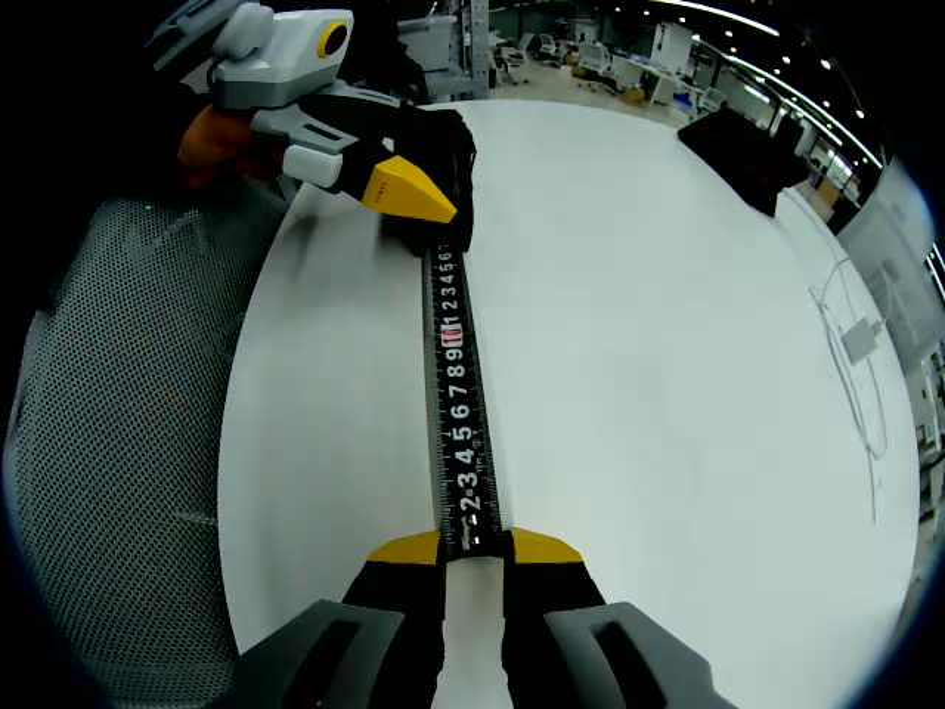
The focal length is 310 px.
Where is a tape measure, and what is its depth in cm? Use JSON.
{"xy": [461, 449], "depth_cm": 11.9}
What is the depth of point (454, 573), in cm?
11.8
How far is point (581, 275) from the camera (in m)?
0.181
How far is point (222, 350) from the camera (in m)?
0.178
